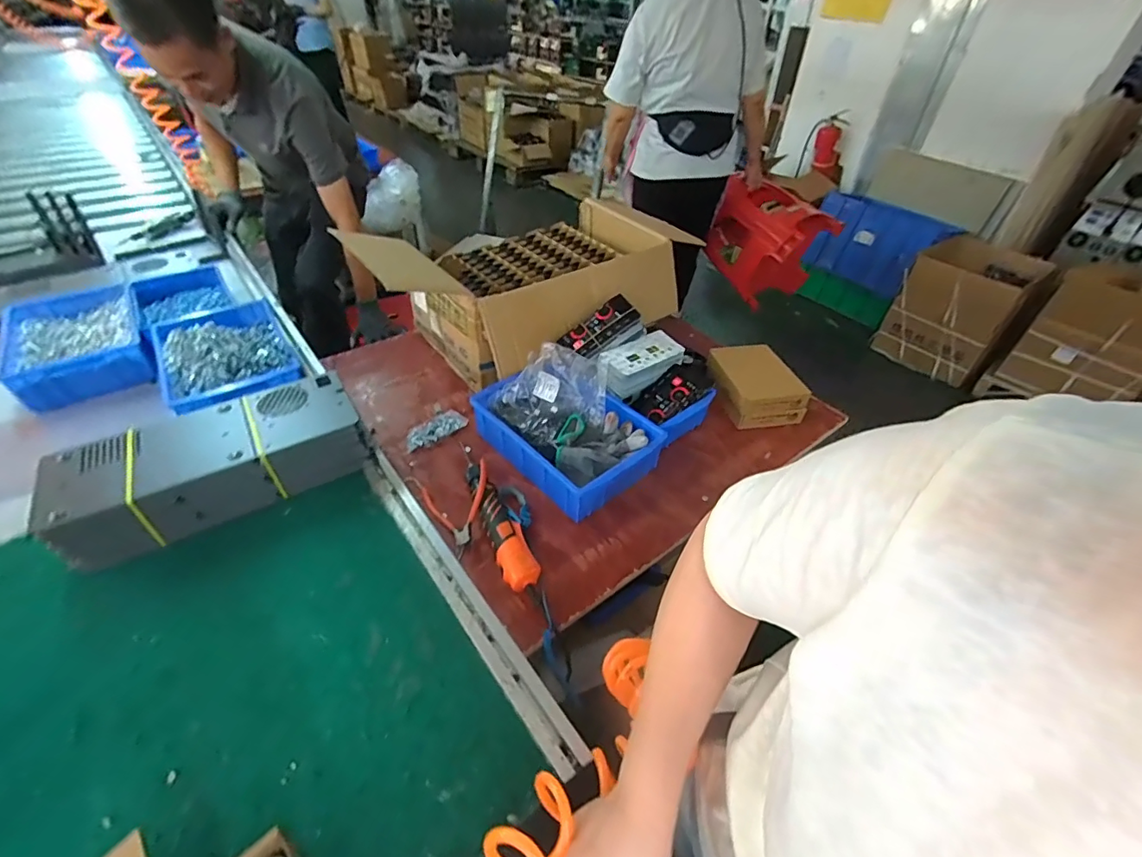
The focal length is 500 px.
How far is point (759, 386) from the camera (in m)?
0.931
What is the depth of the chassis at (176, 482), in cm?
73.9
